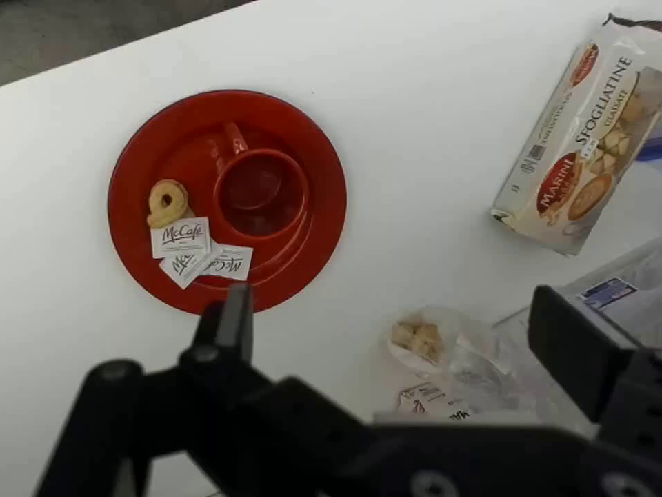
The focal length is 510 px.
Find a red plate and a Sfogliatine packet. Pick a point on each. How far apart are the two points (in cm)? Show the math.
Red plate: at (327, 180), depth ≈ 55.8 cm
Sfogliatine packet: at (596, 138), depth ≈ 54.2 cm
Offset across the image ≈ 29.0 cm
Depth offset = 55.8 - 54.2 = 1.6 cm
Distance = √(offset across the image² + depth offset²) = √(29.0² + 1.6²) = 29.0 cm
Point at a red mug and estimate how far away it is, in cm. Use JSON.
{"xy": [261, 193], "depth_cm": 55.2}
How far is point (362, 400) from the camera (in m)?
0.703
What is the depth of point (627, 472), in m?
0.075
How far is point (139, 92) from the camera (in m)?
0.507
